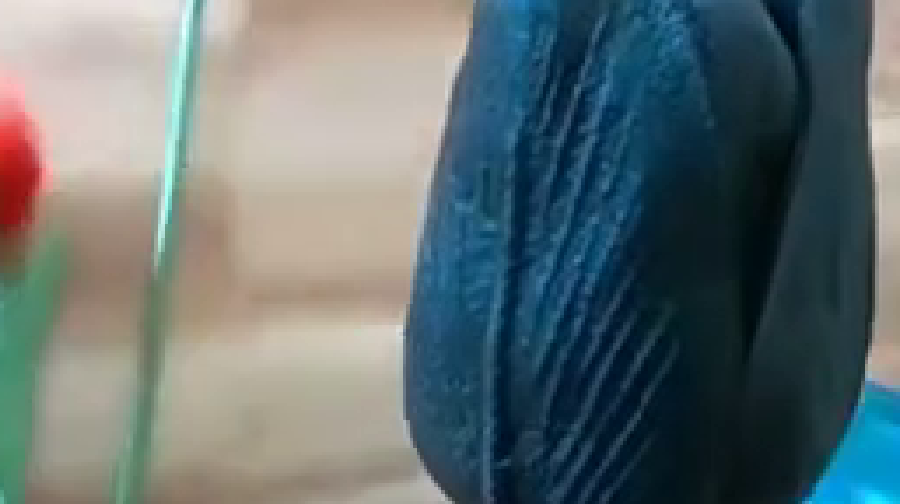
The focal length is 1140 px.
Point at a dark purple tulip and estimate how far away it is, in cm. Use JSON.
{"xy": [649, 246], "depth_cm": 8.1}
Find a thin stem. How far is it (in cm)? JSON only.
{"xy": [134, 460], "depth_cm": 27.2}
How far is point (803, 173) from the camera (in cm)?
8.5
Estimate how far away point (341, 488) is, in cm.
29.3
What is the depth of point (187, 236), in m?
0.294
